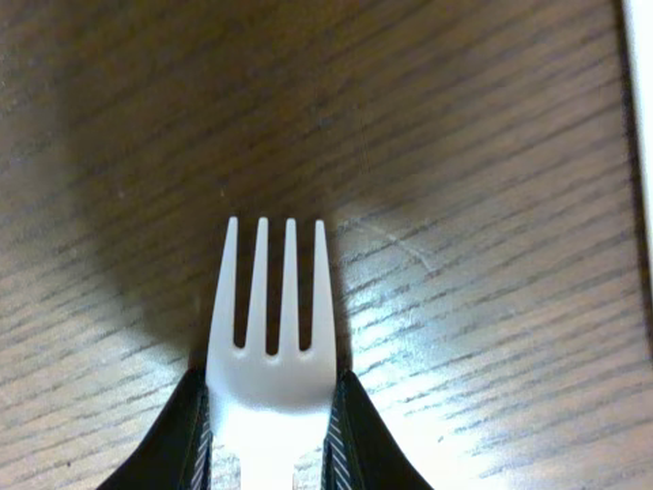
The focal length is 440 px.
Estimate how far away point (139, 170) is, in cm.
7.7
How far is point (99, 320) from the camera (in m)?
0.090
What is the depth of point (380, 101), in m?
0.071
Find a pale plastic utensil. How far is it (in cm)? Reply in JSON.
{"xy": [270, 389], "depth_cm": 8.5}
